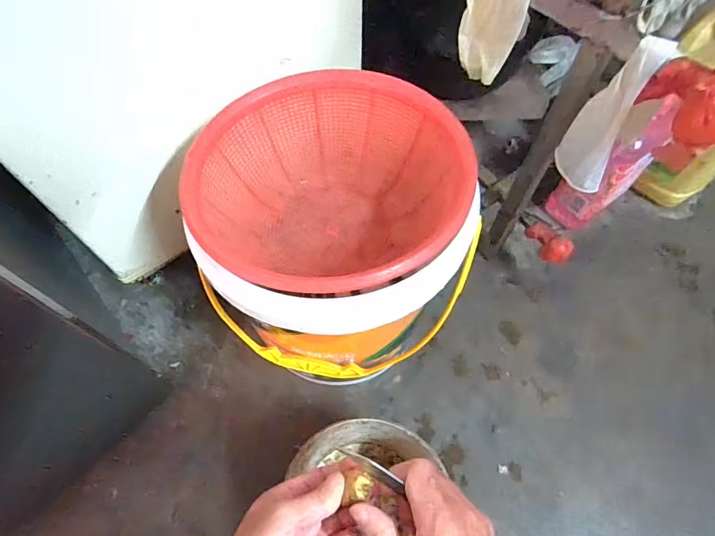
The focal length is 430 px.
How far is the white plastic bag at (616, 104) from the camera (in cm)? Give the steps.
Endpoints: (657, 37), (567, 184)
Physical size ≈ 17.6 cm
Size in pixels = √((657 − 567)² + (184 − 37)²) = 172 px
Distance from the camera = focal length × physical size / size in pixels = 430 × 17.6 / 172 = 44.0 cm
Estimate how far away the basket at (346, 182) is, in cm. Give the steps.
Endpoints: (179, 182), (477, 182)
Physical size ≈ 34.6 cm
Size in pixels = 477 − 179 = 298 px
Distance from the camera = focal length × physical size / size in pixels = 430 × 34.6 / 298 = 49.9 cm
